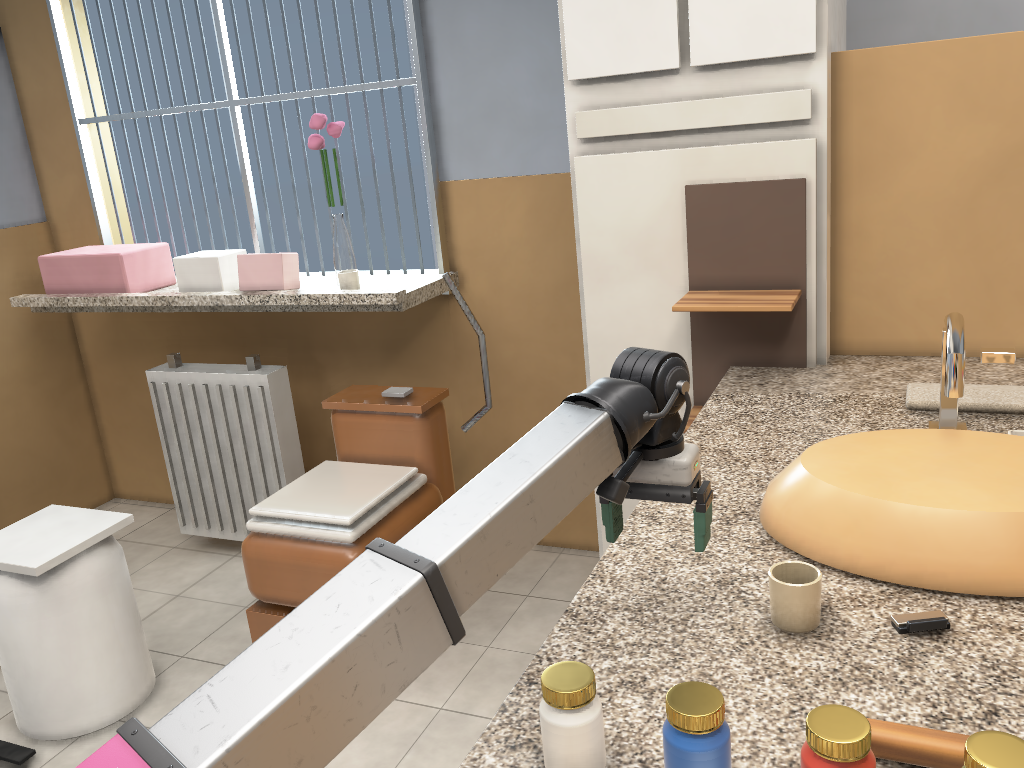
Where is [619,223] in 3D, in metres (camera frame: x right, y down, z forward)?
(0.252, -0.376, 2.125)

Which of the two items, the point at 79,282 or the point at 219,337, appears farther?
the point at 219,337

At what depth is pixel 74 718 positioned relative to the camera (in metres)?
2.425

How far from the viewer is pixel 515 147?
2852 mm

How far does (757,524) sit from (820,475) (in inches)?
5.25

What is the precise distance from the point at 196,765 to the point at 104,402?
3665 mm

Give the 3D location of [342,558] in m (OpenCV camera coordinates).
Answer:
(-0.447, 0.461, 2.396)

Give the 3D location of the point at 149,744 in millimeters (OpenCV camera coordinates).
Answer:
(-263, 262, 660)

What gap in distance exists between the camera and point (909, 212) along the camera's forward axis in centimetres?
196.6

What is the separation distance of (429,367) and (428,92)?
0.932m

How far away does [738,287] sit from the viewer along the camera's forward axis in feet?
6.732

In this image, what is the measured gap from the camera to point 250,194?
3.274 meters

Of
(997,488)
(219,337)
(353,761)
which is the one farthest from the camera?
(219,337)

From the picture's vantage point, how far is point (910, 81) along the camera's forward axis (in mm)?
1891

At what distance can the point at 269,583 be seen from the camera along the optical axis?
251.5cm

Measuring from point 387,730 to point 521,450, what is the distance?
1.701 metres

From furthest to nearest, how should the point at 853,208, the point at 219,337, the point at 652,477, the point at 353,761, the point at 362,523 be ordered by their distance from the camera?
the point at 219,337, the point at 362,523, the point at 353,761, the point at 853,208, the point at 652,477

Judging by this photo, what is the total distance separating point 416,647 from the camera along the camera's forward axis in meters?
0.764

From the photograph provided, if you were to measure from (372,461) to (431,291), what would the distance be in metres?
0.571

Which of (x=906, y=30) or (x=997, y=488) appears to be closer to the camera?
(x=997, y=488)

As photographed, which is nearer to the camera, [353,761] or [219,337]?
[353,761]

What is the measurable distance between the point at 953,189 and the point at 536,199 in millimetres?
1295

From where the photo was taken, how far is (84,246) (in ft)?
12.225
